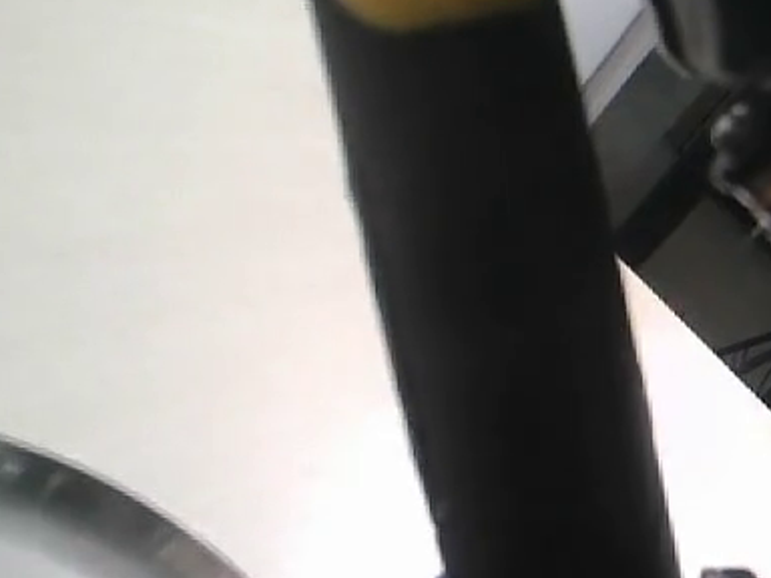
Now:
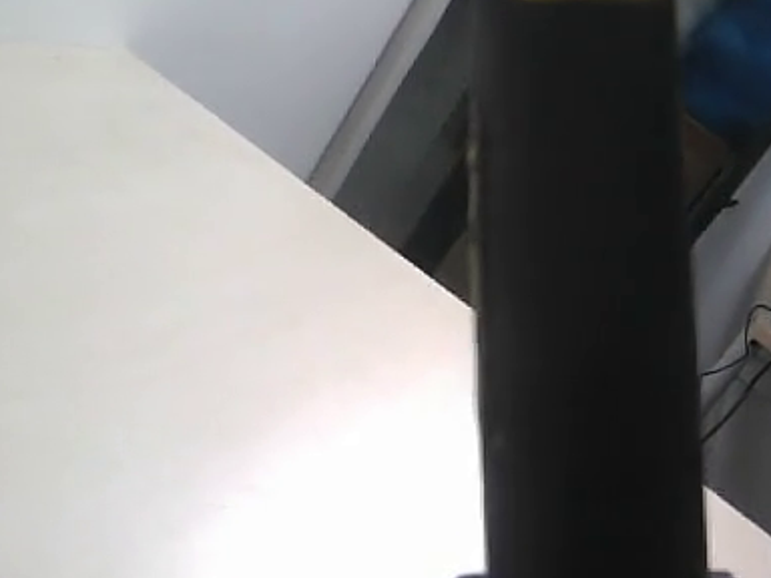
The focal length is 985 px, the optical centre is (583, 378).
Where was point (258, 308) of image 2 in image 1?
hidden
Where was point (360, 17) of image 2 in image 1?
[601, 4]
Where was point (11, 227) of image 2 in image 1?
[229, 157]
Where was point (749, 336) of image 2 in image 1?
out of view
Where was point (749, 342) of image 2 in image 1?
out of view
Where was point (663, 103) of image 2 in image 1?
moved
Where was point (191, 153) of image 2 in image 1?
hidden
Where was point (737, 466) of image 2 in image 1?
out of view
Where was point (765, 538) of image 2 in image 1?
out of view
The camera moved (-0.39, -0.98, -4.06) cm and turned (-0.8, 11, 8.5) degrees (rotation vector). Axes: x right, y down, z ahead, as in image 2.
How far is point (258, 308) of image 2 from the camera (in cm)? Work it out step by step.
Match in image 1: hidden, so can't triangulate
Depth ~ 63.7 cm
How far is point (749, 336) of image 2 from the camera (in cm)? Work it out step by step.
Match in image 1: out of view, so can't triangulate
Depth ~ 167.1 cm
